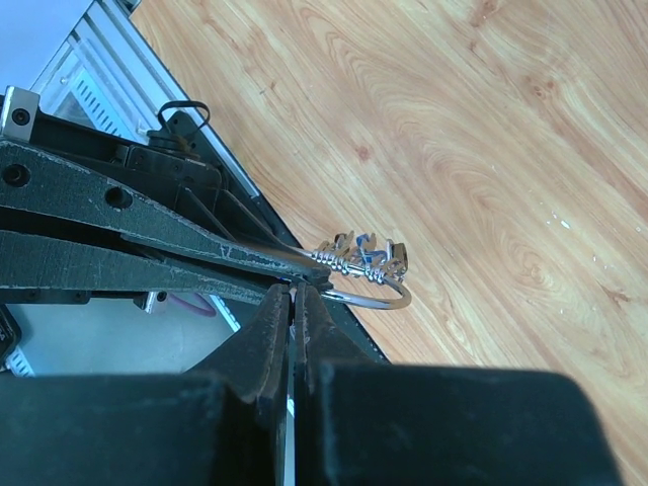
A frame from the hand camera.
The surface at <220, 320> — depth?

51.8 centimetres

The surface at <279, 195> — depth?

48.9 centimetres

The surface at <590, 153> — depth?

39.5 centimetres

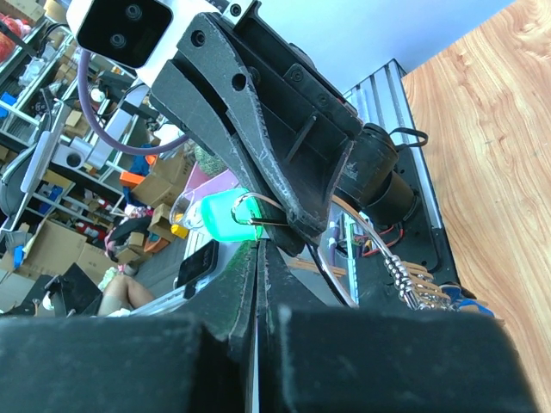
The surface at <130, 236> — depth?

334.6 centimetres

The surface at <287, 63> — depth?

19.1 centimetres

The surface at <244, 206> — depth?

15.6 centimetres

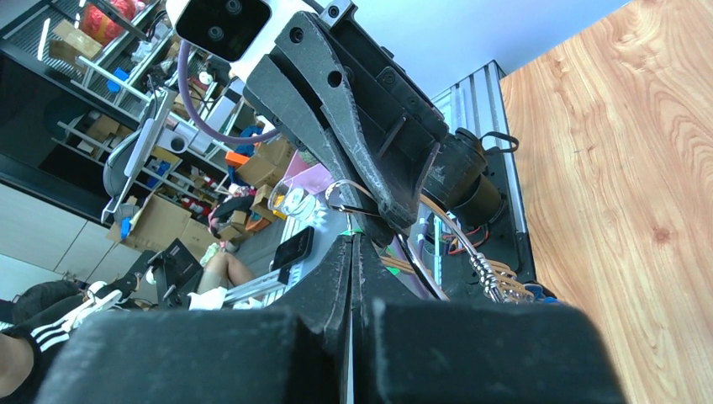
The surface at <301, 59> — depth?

17.9 centimetres

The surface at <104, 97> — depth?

379.9 centimetres

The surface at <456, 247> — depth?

49.2 centimetres

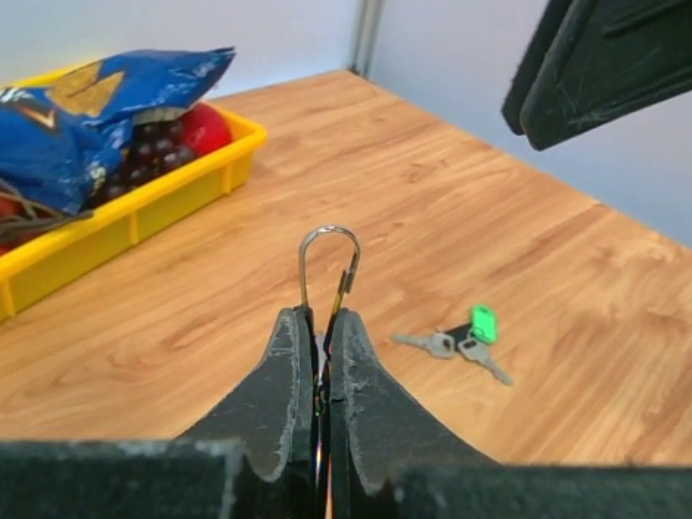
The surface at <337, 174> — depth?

73.4 centimetres

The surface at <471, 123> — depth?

95.9 centimetres

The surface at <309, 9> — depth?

91.9 centimetres

